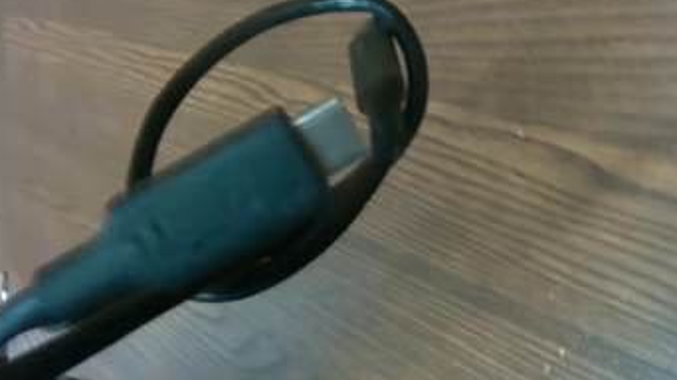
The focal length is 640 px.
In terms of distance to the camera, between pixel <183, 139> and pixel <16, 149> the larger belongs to pixel <16, 149>.
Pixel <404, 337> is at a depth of 31.3 cm.
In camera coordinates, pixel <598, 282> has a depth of 23.1 cm.
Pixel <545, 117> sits 24.2 cm from the camera.
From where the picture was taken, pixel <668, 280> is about 21.0 cm away.
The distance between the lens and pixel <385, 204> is 31.5 cm.
